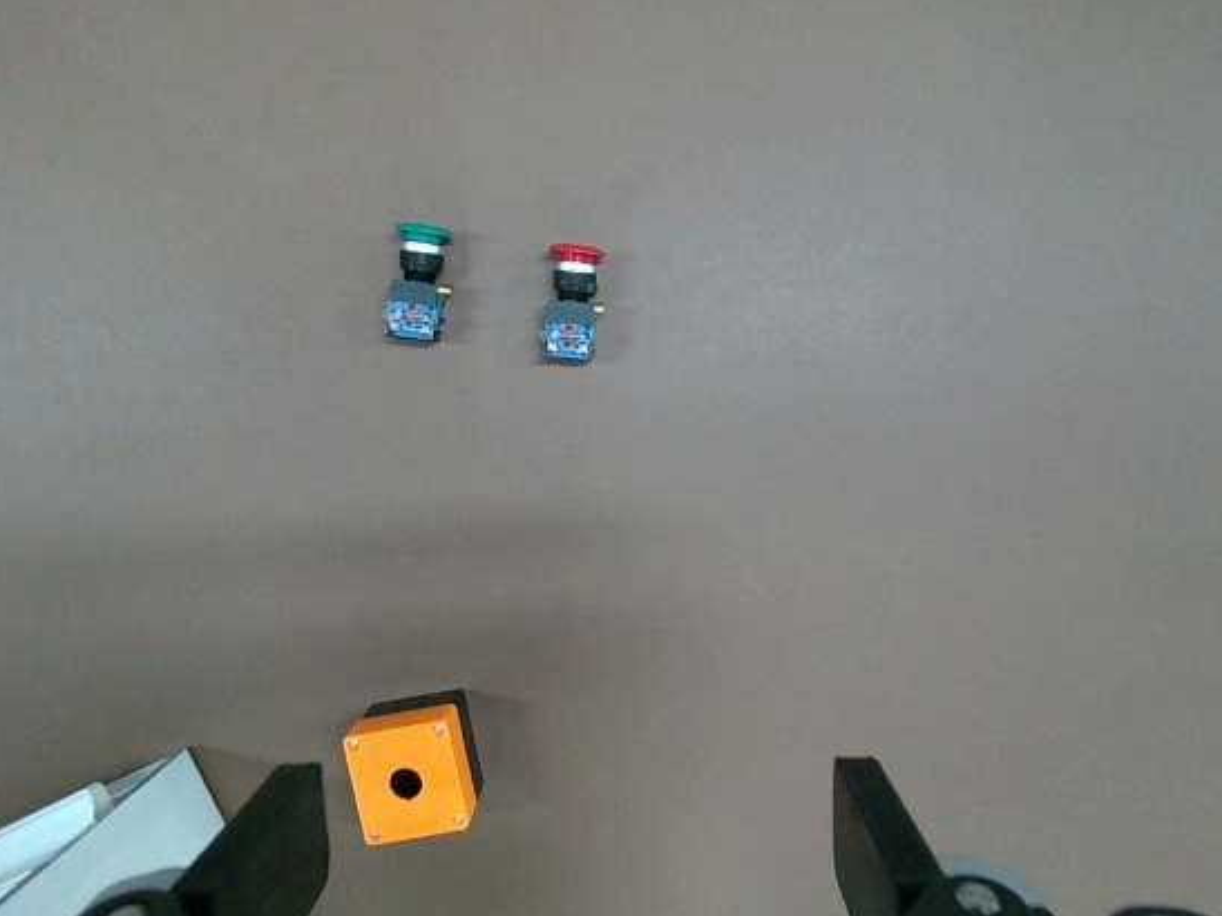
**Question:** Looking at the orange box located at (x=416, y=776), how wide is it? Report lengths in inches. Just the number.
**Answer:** 3.4

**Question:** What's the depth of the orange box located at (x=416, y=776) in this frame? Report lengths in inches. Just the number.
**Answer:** 23.3

